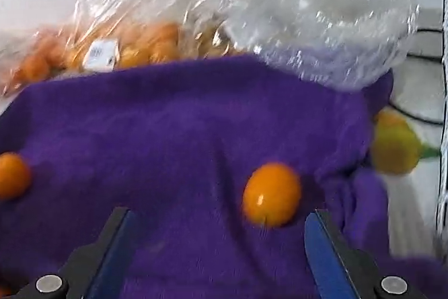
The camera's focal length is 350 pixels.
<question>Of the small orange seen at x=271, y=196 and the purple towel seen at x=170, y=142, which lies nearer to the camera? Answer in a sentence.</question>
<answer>Of the purple towel seen at x=170, y=142 and the small orange seen at x=271, y=196, the one nearer the lens is the small orange.</answer>
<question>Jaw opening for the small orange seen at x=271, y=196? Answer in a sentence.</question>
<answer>The small orange seen at x=271, y=196 is roughly 31 mm across.</answer>
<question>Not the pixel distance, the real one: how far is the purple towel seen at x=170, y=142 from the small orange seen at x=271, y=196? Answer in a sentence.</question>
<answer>The estimated distance from the small orange seen at x=271, y=196 to the purple towel seen at x=170, y=142 is 116 mm.</answer>
